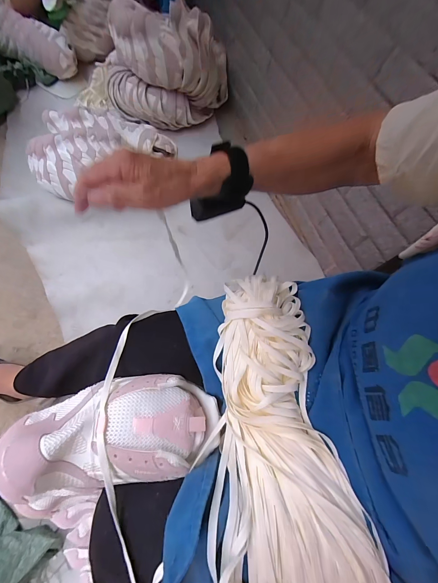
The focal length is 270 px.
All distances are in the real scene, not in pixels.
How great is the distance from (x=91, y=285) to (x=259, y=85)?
0.807m

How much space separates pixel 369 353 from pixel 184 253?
0.677m

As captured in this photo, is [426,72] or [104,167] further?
[426,72]

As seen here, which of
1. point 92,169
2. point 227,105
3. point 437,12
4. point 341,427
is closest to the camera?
point 92,169

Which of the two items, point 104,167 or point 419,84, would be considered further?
point 419,84

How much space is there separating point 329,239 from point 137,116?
0.842 metres

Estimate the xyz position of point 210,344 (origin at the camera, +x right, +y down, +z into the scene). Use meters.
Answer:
(-0.015, 0.069, 0.345)

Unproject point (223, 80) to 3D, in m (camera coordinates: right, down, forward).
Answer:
(0.007, -0.839, 1.056)

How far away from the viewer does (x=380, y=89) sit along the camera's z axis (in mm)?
557

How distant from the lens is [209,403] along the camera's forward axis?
13.95 inches

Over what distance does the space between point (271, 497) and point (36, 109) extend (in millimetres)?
1467

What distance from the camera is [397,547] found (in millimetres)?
262

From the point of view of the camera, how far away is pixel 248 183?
0.300 metres

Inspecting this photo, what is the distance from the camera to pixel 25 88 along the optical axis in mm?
1012

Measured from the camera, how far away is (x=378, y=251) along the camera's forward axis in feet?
2.186

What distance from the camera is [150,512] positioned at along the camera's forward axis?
270mm

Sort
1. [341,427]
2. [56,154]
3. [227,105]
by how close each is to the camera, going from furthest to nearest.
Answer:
[227,105]
[56,154]
[341,427]

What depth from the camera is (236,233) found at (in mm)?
860

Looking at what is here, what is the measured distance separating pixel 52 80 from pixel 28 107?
0.507 feet

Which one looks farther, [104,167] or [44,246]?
[44,246]

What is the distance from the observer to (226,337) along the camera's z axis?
13.56 inches

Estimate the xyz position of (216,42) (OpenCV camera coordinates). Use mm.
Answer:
(-20, -923, 984)

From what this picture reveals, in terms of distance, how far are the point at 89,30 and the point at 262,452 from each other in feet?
5.078
